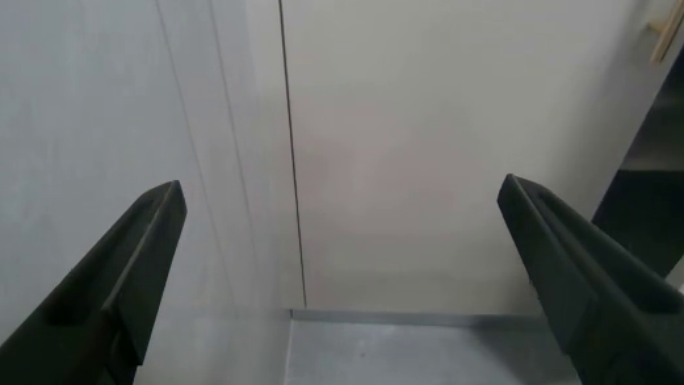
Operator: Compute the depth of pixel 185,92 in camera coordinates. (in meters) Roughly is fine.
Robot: It's about 0.27m away.
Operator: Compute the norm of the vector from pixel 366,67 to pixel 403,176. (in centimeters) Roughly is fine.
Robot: Roughly 15cm.
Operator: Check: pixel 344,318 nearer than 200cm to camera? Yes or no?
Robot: Yes
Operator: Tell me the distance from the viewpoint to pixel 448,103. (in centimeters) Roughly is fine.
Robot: It's 48cm away.
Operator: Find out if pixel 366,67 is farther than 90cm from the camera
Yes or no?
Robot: No
